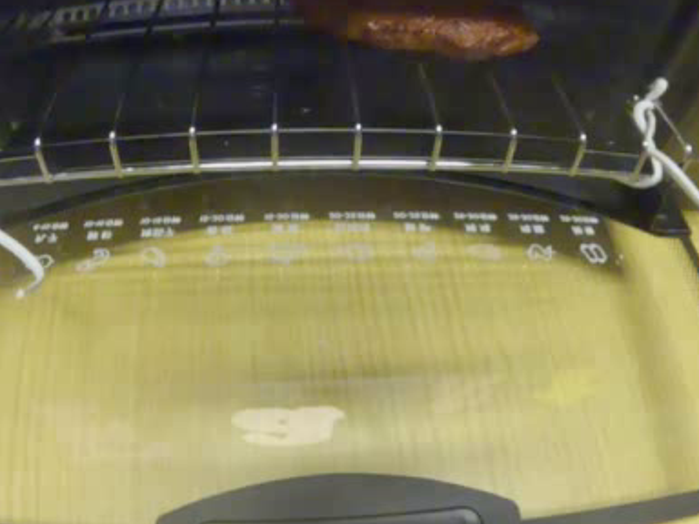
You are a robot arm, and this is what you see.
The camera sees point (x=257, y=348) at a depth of 18.7 cm.
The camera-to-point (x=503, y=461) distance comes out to 16.7 cm.
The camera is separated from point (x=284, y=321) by 19.4 cm.
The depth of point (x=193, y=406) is 17.3 cm.
